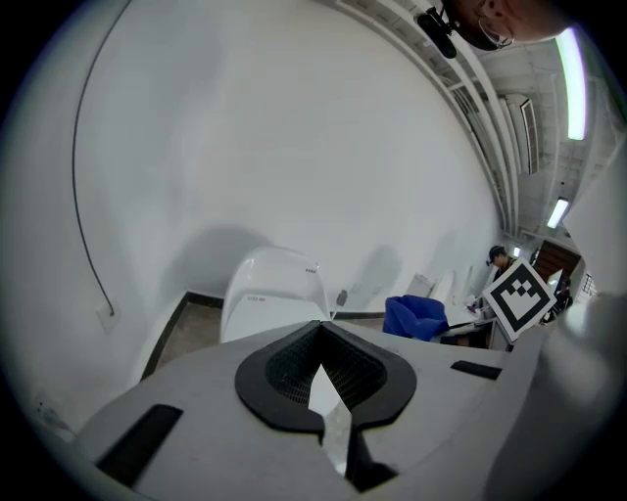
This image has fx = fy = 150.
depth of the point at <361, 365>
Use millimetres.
64
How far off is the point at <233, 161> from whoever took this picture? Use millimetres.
665
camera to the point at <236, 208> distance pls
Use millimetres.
753
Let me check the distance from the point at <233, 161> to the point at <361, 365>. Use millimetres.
935
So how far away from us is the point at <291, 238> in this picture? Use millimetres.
910
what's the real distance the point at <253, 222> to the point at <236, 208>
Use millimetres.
122
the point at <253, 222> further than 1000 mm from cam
no
